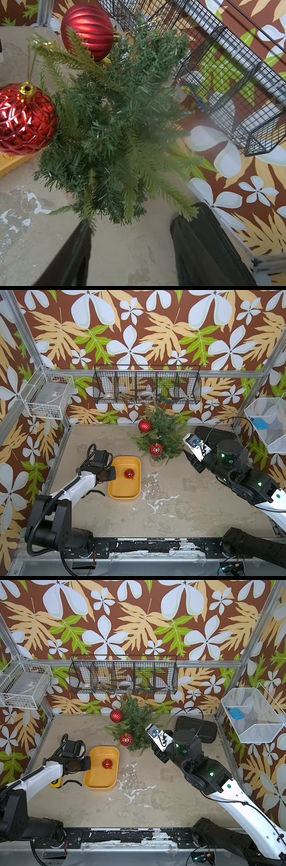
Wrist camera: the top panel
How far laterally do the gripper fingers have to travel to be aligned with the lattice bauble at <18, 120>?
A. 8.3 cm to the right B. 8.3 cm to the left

B. 8.3 cm to the left

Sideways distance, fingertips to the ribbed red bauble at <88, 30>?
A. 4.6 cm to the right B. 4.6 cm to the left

B. 4.6 cm to the left

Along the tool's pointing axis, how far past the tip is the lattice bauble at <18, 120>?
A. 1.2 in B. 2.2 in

B. 2.2 in

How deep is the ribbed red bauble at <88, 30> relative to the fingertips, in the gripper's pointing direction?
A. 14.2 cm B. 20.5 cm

A. 14.2 cm

